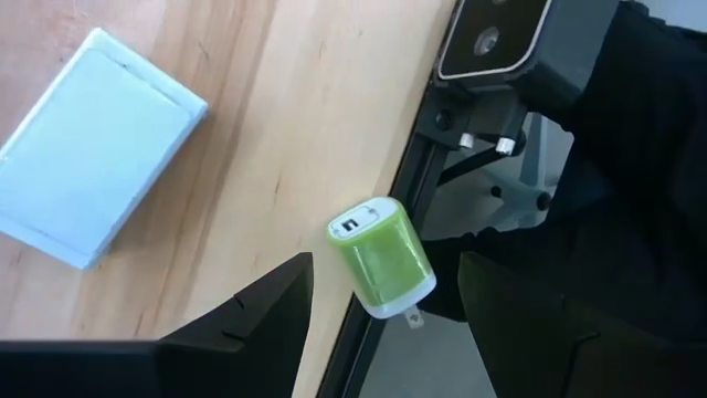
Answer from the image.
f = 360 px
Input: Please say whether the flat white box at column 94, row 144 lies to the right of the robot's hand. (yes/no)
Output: No
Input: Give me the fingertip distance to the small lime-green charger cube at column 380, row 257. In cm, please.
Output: 1.3 cm
